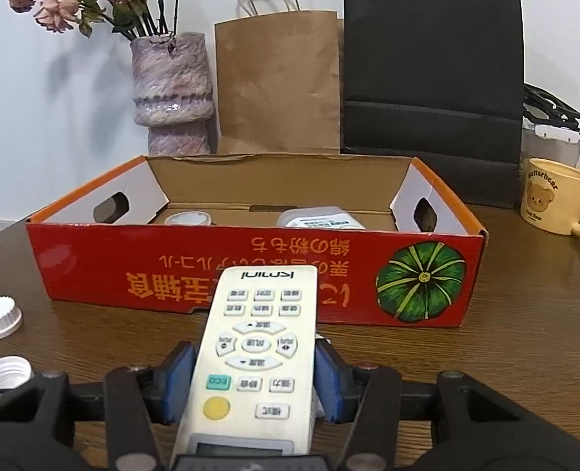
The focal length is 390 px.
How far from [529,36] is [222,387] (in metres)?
0.688

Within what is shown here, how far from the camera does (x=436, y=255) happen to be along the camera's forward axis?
0.761 ft

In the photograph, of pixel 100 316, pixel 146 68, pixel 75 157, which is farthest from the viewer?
pixel 75 157

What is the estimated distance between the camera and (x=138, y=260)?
255mm

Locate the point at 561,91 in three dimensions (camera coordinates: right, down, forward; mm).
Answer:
(471, -251, 519)

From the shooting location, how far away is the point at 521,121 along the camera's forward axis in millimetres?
457

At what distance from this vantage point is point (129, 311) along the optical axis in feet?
0.896

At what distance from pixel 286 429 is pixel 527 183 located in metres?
0.488

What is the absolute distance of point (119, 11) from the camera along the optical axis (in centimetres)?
52.1

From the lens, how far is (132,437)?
6.0cm

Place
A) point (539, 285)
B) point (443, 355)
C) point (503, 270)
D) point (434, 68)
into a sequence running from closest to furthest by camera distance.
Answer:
1. point (443, 355)
2. point (539, 285)
3. point (503, 270)
4. point (434, 68)

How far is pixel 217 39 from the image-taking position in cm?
59.5

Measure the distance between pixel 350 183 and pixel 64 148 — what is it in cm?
70.0

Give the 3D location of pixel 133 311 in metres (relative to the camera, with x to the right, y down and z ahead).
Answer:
(-0.117, 0.057, 0.273)

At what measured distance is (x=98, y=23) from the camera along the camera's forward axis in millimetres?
655

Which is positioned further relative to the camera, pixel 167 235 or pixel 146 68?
pixel 146 68

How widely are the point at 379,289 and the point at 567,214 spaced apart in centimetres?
34.5

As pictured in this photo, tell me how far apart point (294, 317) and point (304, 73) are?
493 mm

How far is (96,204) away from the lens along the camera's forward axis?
0.346 metres

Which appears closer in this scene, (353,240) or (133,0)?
(353,240)

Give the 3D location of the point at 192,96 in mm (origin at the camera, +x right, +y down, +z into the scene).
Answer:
(-150, -221, 578)

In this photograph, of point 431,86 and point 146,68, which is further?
point 146,68

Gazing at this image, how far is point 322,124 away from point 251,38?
0.185 meters
